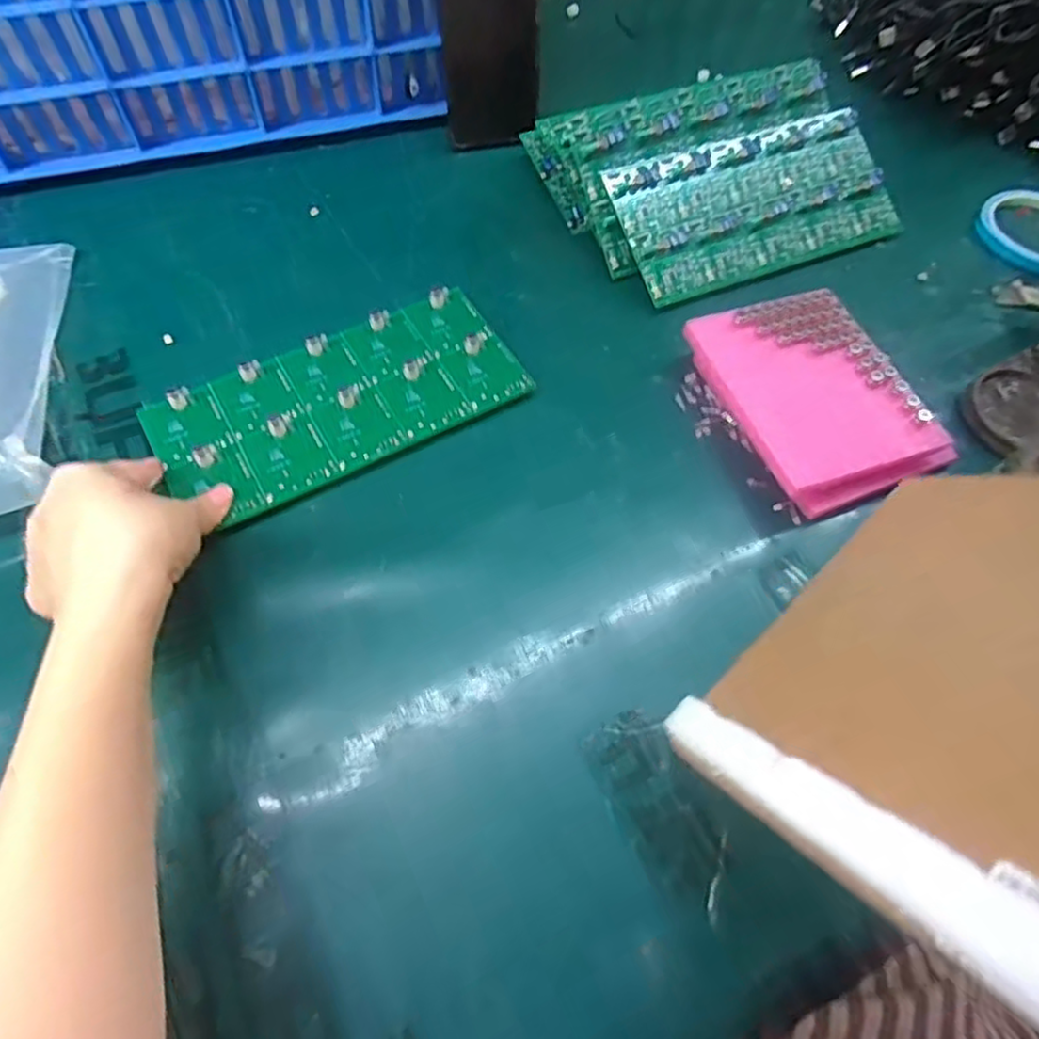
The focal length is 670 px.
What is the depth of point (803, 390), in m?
0.413
